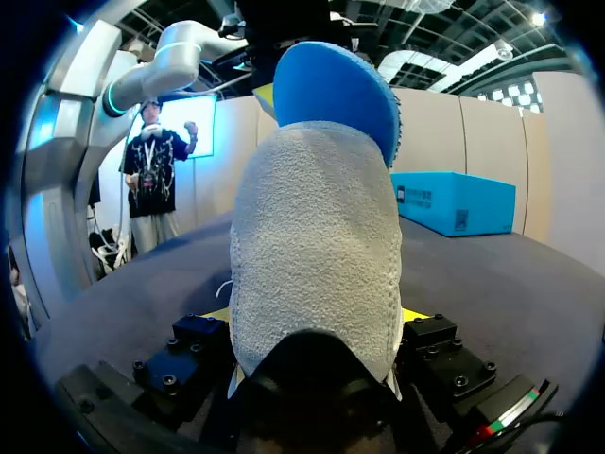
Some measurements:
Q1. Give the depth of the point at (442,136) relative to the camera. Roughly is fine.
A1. Depth: 146 centimeters.

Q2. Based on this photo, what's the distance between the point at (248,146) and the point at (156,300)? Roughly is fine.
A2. Around 195 centimeters.

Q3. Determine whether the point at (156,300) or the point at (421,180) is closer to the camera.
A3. I'd say the point at (156,300).

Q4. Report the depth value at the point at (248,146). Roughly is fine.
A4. I'd estimate 179 centimeters.

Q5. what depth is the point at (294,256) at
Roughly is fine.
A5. Looks like 6 centimeters.

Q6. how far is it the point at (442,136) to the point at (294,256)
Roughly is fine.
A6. Roughly 208 centimeters.

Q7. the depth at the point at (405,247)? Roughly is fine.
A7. Depth: 32 centimeters.

